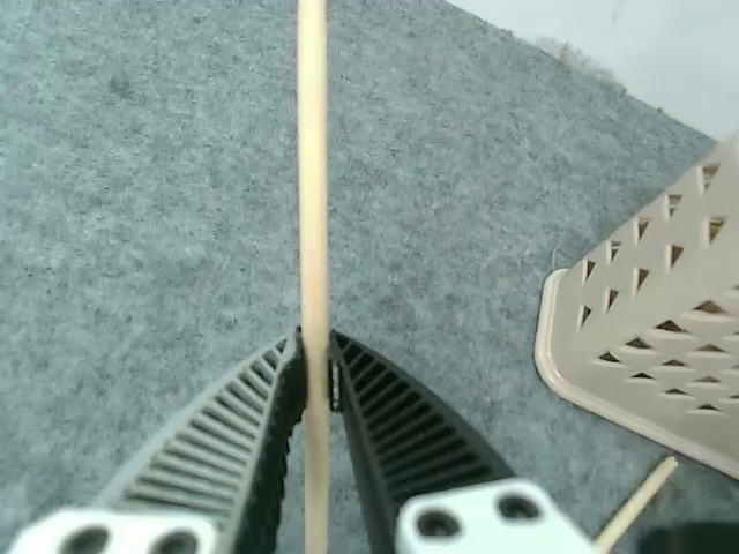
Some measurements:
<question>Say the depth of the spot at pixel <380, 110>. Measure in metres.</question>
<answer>0.285 metres</answer>
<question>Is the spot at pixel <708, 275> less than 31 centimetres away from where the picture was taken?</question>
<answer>yes</answer>
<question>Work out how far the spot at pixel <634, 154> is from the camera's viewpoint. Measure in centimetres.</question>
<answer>33.2 centimetres</answer>
